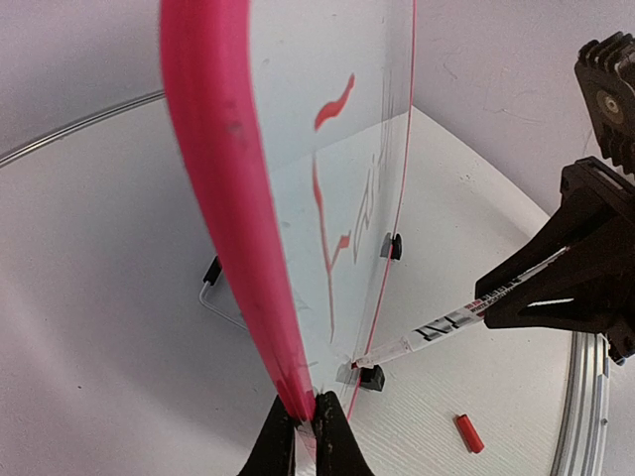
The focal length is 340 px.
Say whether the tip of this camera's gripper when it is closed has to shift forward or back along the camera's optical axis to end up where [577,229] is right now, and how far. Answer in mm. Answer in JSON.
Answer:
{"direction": "forward", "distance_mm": 34}

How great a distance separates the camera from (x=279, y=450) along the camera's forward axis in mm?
63

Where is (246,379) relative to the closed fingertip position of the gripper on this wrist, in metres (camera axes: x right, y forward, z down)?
(-0.050, 0.154, 0.065)

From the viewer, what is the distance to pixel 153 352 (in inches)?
9.28

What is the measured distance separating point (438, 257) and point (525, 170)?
0.419m

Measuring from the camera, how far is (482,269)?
42.2 centimetres

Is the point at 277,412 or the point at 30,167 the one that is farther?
the point at 30,167

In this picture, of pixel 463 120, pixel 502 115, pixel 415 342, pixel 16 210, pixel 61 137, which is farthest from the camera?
pixel 463 120

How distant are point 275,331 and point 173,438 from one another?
0.227m

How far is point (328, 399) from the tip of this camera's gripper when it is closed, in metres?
0.012

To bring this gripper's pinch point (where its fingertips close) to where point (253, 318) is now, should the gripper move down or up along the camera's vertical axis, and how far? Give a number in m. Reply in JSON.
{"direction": "up", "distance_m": 0.041}

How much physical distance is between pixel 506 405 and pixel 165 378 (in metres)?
0.345

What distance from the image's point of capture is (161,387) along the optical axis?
0.725ft

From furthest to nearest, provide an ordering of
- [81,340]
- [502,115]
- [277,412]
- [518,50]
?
[502,115]
[518,50]
[81,340]
[277,412]

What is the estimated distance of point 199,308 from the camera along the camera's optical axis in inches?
10.73

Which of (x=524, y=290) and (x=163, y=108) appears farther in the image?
(x=163, y=108)

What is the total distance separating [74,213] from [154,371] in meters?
0.180

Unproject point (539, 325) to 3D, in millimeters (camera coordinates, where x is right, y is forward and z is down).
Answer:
(115, 137, 47)

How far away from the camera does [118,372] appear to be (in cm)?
21.5

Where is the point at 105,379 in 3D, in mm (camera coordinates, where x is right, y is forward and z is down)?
(-154, 208, 112)

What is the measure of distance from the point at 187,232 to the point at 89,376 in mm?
163

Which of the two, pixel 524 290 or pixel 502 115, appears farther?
pixel 502 115

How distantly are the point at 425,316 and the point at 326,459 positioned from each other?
0.308 meters

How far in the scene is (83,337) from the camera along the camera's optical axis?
0.722 feet

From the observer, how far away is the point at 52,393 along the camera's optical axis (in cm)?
18.3

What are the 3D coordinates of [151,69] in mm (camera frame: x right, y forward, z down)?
(-238, 433, -245)

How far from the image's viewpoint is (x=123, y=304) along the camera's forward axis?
250 millimetres
